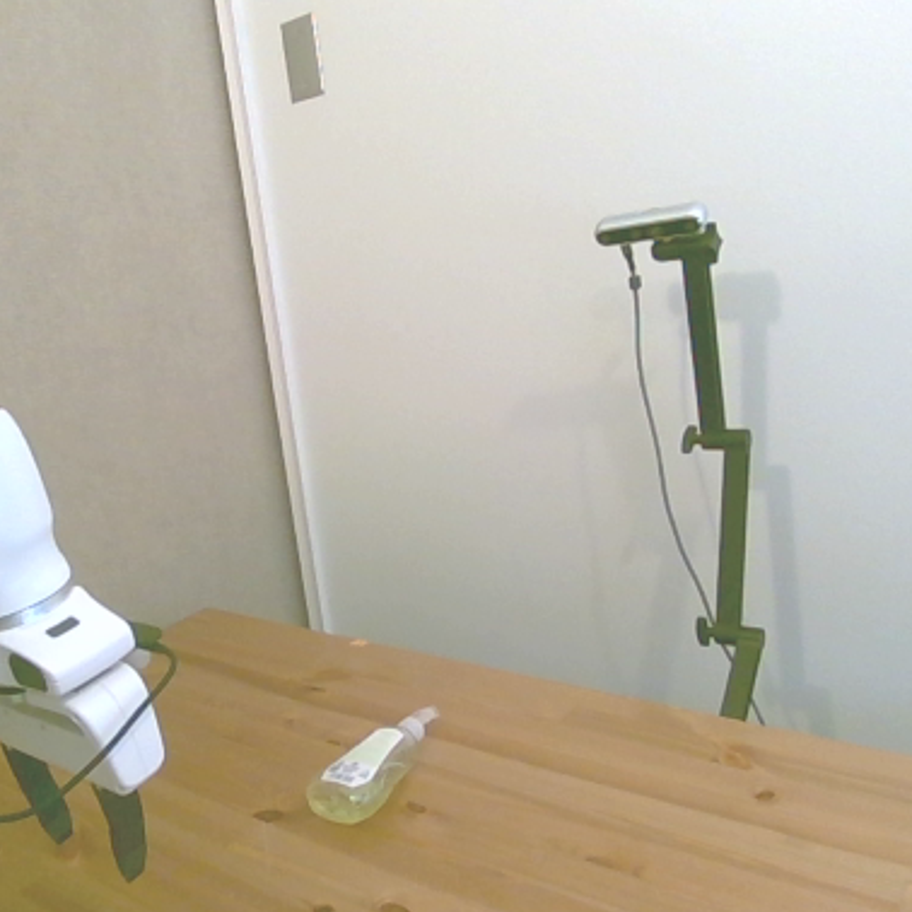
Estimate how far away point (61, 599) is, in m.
0.625
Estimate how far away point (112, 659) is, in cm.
60.4
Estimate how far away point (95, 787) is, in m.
0.648
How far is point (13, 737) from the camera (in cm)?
68.4
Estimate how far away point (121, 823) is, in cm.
65.8
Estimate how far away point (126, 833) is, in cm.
66.4
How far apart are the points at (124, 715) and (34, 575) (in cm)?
10.6
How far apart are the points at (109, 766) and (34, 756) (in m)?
0.140
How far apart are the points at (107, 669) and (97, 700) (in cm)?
2.5
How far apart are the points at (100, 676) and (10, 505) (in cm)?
12.1
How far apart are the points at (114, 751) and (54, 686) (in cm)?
5.6
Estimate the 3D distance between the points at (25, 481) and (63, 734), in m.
0.170
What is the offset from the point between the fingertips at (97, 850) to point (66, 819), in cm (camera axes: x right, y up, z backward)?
-3.1, 1.5, -2.4
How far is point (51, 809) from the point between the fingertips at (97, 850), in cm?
4.9
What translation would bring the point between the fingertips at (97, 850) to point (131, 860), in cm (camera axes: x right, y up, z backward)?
3.4, 0.7, 3.7
